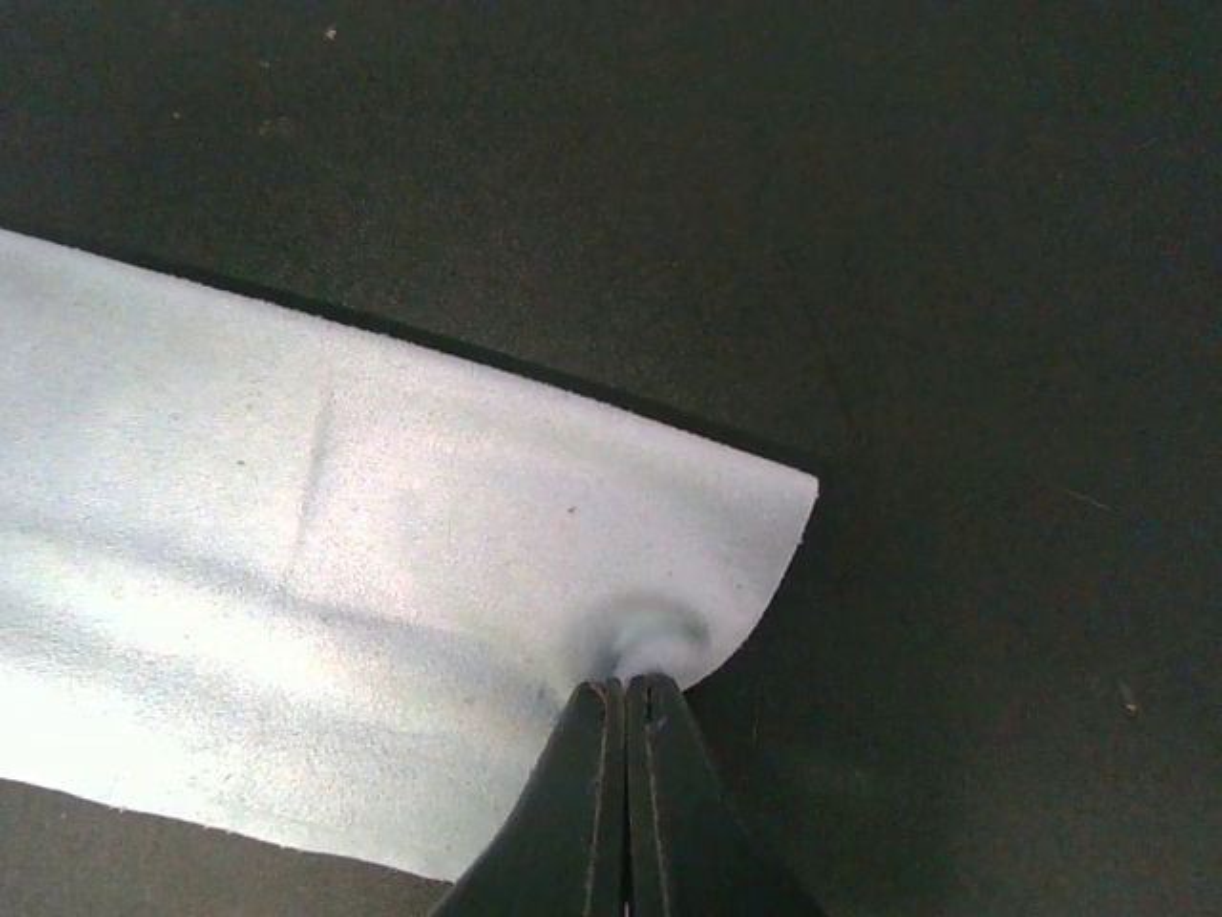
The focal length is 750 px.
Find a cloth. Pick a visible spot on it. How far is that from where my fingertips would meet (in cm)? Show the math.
Where the fingertips would meet: at (624, 721), depth ≈ 9.6 cm
Cloth: at (319, 562), depth ≈ 9.7 cm
Ahead = object depth - fingertip depth = 9.7 - 9.6 = 0.1 cm
Right of the fingertips ≈ -4.0 cm
Down from the fingertips ≈ -2.0 cm
Distance = √(ahead² + right² + down²) = √(0.1² + (-4.0)² + (-2.0)²) = 4.5 cm
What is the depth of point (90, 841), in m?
0.103
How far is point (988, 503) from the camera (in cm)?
9.3
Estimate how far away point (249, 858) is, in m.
0.101
